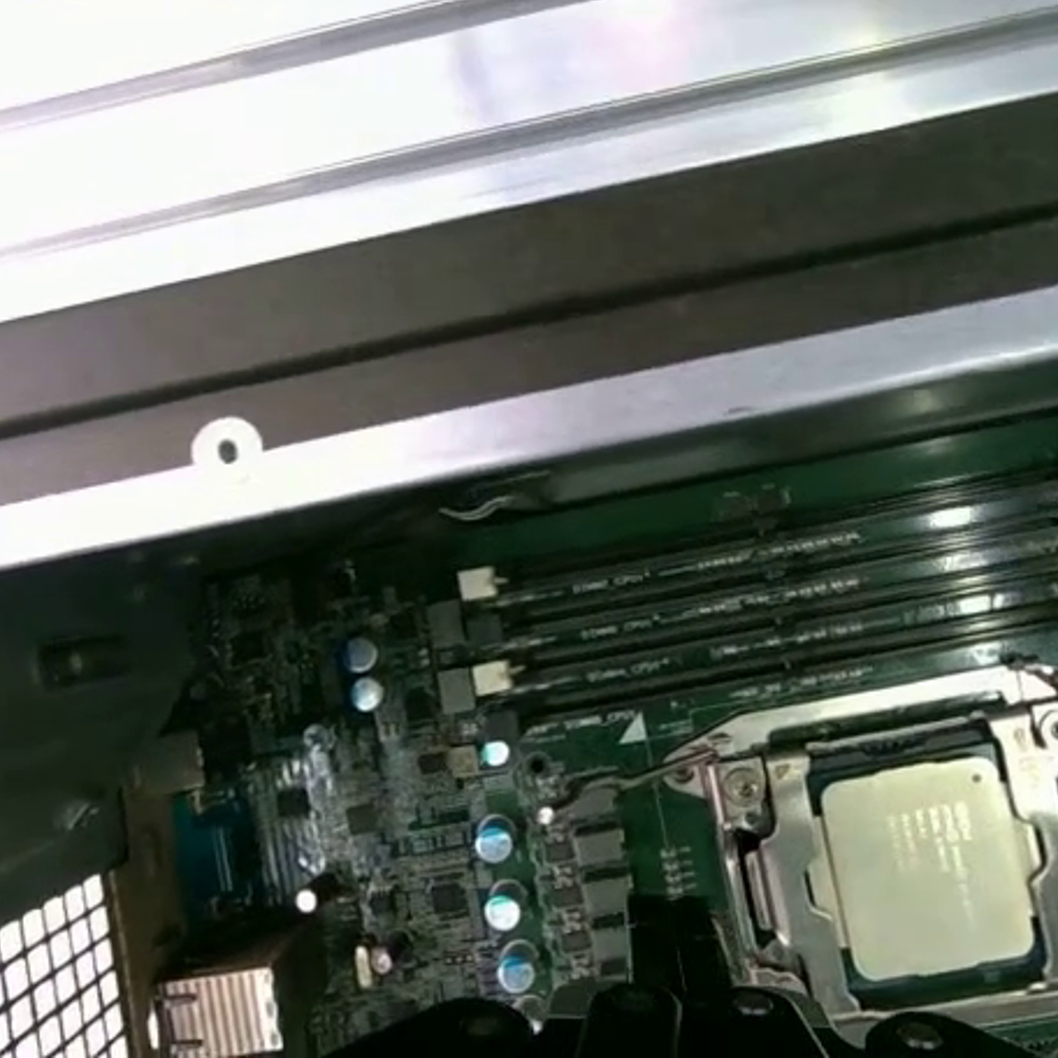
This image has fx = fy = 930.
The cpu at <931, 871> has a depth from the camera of 195 millimeters.
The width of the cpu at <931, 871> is 42 millimeters.
